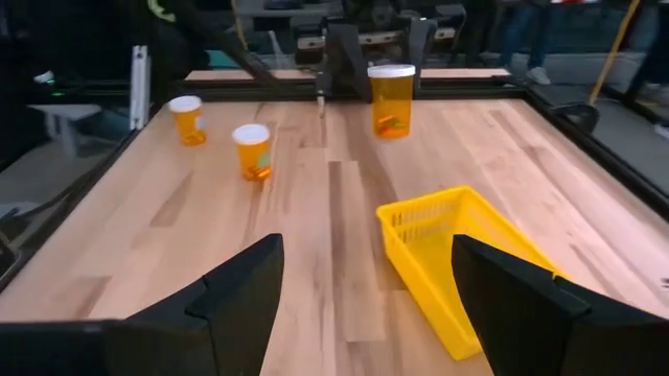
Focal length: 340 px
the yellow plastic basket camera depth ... 366mm.
